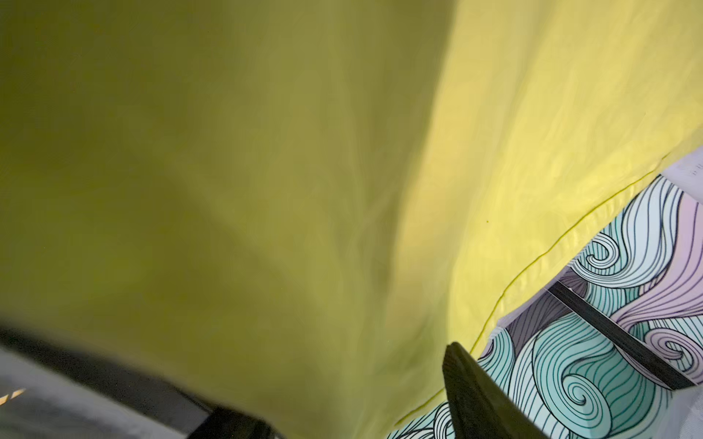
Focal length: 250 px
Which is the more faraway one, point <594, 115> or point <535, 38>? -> Point <594, 115>.
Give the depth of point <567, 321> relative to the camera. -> Approximately 72.7 cm.
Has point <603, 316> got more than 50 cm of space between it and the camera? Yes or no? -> Yes.
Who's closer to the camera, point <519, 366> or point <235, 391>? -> Point <235, 391>.
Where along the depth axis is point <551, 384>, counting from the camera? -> Approximately 61.3 cm.
